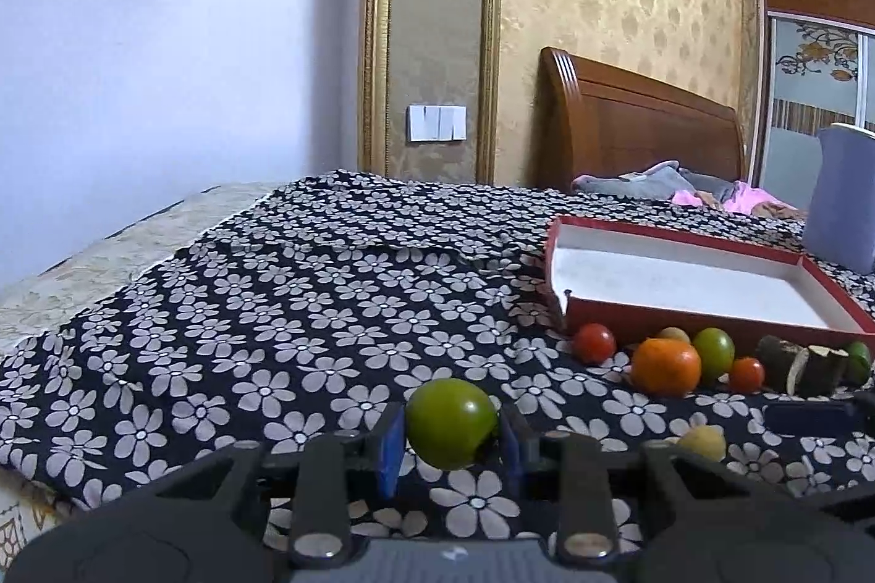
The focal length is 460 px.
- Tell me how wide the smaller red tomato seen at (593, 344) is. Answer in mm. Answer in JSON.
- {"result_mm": 28}
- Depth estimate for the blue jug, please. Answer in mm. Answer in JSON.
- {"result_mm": 527}
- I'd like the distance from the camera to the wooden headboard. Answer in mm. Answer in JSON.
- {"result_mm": 1443}
